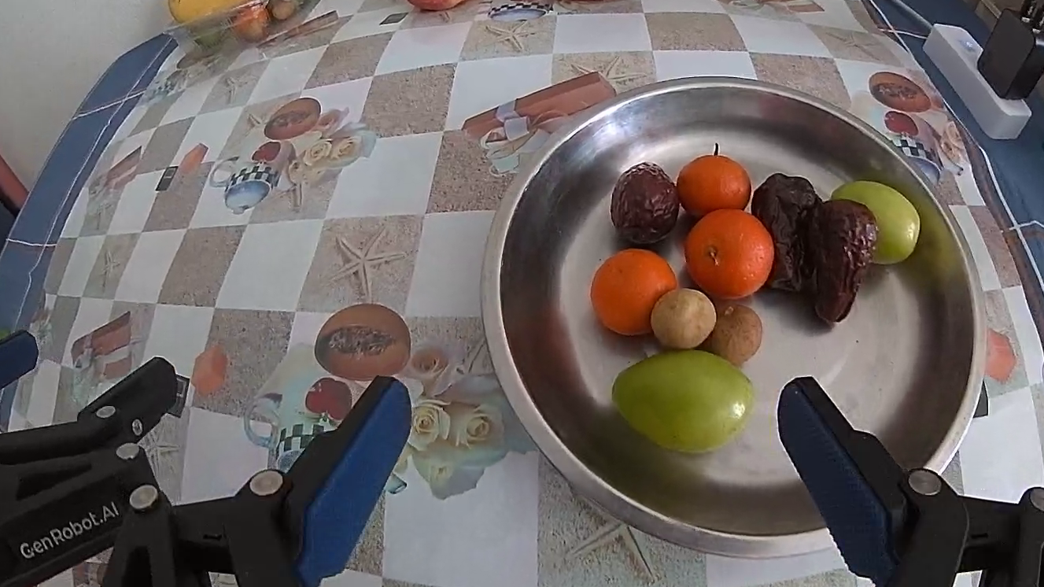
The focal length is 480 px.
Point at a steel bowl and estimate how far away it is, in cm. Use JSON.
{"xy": [901, 367], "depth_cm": 19.2}
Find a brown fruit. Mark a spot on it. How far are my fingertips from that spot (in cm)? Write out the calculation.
Where the fingertips would meet: pixel (595, 382), depth ~ 12.9 cm
Brown fruit: pixel (643, 200), depth ~ 21.2 cm
Ahead = object depth - fingertip depth = 21.2 - 12.9 = 8.3 cm
Right of the fingertips ~ 2.2 cm
Down from the fingertips ~ -5.8 cm
Straight-line distance = sqrt(ahead**2 + right**2 + down**2) = sqrt(8.3**2 + 2.2**2 + (-5.8)**2) = 10.4 cm
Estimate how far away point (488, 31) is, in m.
0.33
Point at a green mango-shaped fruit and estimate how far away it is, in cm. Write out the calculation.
Location: (687, 402)
Edge pixels: (653, 441), (711, 354)
Size in pixels = sqrt((711 - 653)**2 + (441 - 354)**2) = 105 px
True size ~ 3.9 cm
Depth = focal length * true size / size in pixels = 480 * 3.9 / 105 = 17.8 cm
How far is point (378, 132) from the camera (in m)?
0.29
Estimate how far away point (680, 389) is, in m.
0.17
